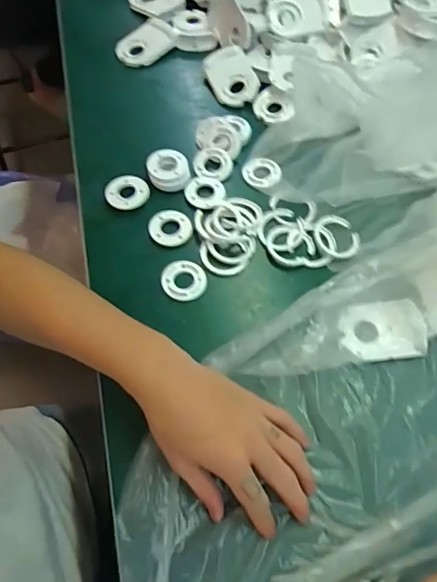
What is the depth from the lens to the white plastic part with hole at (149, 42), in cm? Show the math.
Opposite edges: (122, 62), (171, 26)
True size across the view ≈ 8.5 cm
Size in the image = sqrt((171 - 122)^2 + (62 - 26)^2) = 61 px
Focal length ≈ 450 px
Depth = focal length * true size / size in the image = 450 * 8.5 / 61 = 62.7 cm
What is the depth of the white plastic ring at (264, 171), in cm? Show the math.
Opposite edges: (241, 173), (282, 173)
True size across the view ≈ 4.8 cm
Size in the image = 282 - 241 = 41 px
Depth = focal length * true size / size in the image = 450 * 4.8 / 41 = 52.7 cm
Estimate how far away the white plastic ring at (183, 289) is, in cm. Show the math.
Opposite edges: (160, 280), (207, 280)
True size across the view ≈ 4.8 cm
Size in the image = 207 - 160 = 47 px
Depth = focal length * true size / size in the image = 450 * 4.8 / 47 = 46.0 cm
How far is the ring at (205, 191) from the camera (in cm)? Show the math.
Opposite edges: (184, 193), (226, 193)
True size across the view ≈ 4.7 cm
Size in the image = 226 - 184 = 42 px
Depth = focal length * true size / size in the image = 450 * 4.7 / 42 = 50.4 cm
